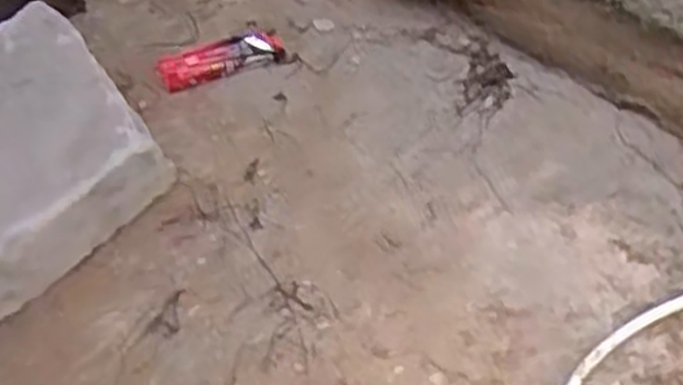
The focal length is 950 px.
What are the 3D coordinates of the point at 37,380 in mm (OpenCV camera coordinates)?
(-232, 143, 715)

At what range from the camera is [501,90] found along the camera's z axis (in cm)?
85.5

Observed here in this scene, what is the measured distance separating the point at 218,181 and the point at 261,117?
0.08 meters

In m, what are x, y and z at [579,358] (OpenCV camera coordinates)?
(0.172, 0.119, 0.697)

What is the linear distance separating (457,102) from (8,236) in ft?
1.32

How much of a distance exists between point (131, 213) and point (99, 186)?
55 mm

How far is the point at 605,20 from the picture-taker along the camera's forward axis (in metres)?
0.77

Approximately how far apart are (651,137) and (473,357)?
26.1cm

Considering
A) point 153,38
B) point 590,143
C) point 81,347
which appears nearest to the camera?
point 81,347

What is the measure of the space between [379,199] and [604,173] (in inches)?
7.30

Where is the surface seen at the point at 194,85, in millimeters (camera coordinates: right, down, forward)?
(-140, -102, 896)

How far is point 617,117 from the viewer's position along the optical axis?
2.701ft

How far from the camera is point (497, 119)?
84.2cm

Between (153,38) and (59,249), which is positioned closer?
(59,249)

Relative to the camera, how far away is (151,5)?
996 mm

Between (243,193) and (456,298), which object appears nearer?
(456,298)

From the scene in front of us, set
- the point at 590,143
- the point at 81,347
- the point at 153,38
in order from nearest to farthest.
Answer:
1. the point at 81,347
2. the point at 590,143
3. the point at 153,38

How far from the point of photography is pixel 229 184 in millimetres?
824

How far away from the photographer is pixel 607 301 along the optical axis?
72.9 cm

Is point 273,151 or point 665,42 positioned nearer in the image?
point 665,42

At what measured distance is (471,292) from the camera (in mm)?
737

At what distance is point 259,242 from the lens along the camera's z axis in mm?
781

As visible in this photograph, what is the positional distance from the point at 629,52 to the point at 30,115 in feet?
1.62
